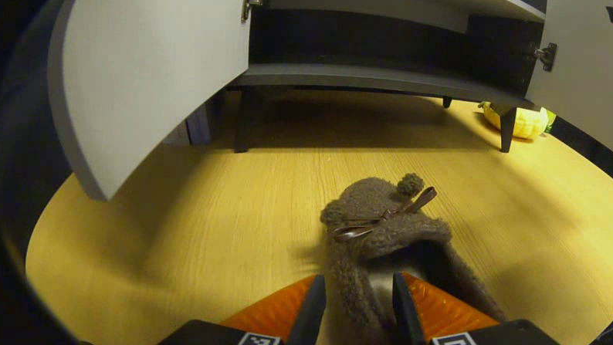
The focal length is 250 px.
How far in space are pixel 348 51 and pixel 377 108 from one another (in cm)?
16.6

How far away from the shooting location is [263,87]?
11.62 inches

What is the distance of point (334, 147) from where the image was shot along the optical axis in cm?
35.7

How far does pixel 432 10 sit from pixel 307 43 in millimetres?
309

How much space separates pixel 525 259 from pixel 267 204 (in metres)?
0.282

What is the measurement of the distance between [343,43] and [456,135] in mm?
335

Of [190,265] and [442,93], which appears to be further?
[442,93]

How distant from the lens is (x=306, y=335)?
0.088 meters

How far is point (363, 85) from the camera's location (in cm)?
27.2

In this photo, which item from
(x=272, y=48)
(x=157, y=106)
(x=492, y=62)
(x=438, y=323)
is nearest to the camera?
(x=438, y=323)

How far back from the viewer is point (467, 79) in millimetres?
342

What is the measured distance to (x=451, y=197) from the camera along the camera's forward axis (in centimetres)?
25.6

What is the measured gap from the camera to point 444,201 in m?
0.252

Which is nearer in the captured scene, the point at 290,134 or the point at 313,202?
the point at 313,202

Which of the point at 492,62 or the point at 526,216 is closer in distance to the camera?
the point at 526,216

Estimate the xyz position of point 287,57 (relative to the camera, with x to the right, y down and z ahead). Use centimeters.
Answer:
(-4.2, -22.3, 38.7)

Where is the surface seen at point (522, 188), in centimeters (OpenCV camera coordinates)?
(31.0, 3.2, 25.8)

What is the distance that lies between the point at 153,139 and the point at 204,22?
0.099 m

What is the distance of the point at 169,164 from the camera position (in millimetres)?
323

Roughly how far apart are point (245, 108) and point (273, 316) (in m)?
0.280

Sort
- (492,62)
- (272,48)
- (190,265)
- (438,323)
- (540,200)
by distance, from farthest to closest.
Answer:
(272,48) → (492,62) → (540,200) → (190,265) → (438,323)

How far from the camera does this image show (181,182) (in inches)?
11.36

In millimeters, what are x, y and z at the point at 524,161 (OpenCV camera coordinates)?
(394, -19, 322)
